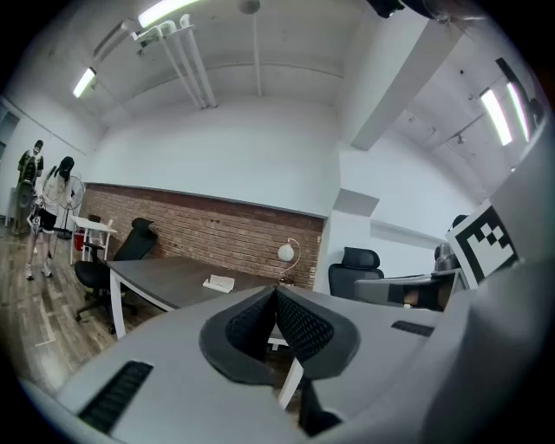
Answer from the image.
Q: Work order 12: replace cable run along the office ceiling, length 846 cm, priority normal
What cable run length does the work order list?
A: 846 cm
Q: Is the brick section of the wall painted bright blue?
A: No
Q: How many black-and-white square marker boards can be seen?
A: One
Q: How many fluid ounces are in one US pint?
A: There are 16 US fluid ounces in one US pint.
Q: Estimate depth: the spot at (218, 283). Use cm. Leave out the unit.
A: 76
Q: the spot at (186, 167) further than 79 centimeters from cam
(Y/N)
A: Y
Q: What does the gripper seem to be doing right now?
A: Nothing clear; it looks empty
